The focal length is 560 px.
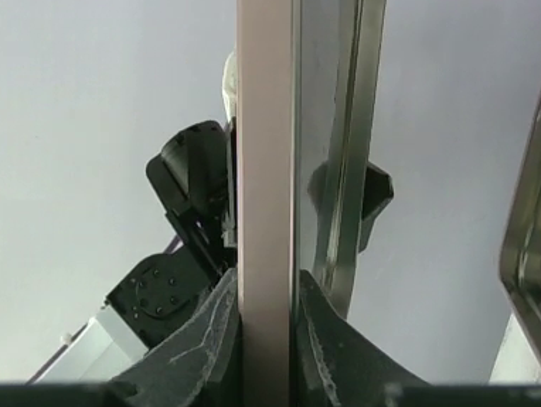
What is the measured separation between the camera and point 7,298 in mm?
685

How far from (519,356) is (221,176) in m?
0.26

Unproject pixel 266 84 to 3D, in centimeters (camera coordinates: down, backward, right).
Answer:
(-2.2, -10.4, -0.1)

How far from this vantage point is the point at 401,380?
0.249 ft

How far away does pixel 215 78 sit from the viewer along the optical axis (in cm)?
53.7

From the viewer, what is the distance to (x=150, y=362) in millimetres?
84

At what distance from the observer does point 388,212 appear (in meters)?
0.54

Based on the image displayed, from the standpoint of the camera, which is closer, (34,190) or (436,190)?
(436,190)

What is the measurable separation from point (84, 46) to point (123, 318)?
29.7 centimetres

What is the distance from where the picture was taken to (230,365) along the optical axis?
3.35 inches

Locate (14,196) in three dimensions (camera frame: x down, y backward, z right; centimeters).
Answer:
(-0.8, -63.4, -29.2)

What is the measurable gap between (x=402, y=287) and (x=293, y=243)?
0.47 meters

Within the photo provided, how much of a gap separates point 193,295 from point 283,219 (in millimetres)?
300

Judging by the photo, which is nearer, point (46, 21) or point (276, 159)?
point (276, 159)

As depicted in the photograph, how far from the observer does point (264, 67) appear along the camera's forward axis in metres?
0.10

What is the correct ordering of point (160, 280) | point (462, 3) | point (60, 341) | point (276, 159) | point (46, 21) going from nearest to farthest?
point (276, 159), point (160, 280), point (462, 3), point (46, 21), point (60, 341)

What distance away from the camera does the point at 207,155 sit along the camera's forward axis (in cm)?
42.1

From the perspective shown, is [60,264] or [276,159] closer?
[276,159]

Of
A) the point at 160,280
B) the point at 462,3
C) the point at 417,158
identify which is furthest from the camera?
the point at 417,158

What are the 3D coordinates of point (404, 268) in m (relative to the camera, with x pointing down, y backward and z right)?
(0.065, -0.551, 0.134)

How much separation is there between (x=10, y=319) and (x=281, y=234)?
687 millimetres

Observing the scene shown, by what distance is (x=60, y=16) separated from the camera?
554mm

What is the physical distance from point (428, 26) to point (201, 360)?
1.491 ft
